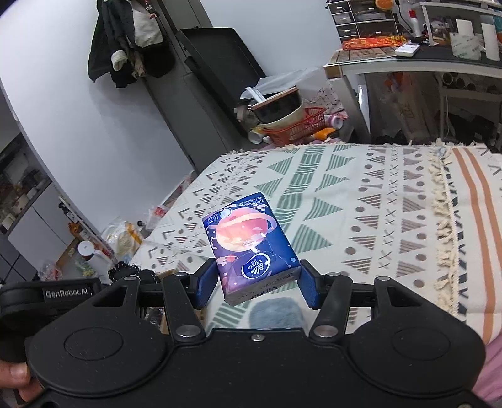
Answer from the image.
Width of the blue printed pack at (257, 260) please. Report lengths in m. 0.04 m, roughly.
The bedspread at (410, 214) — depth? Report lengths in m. It's about 0.36 m away.
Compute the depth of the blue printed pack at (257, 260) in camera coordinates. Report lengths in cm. 13 cm or so.
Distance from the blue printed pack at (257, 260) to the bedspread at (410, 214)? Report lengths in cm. ~36 cm
